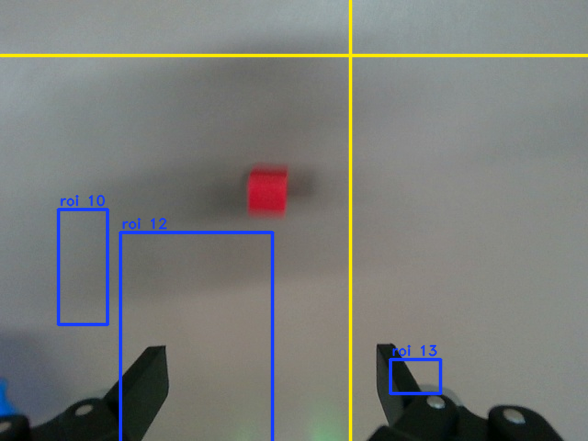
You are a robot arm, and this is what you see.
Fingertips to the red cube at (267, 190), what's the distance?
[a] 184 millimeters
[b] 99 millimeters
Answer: a
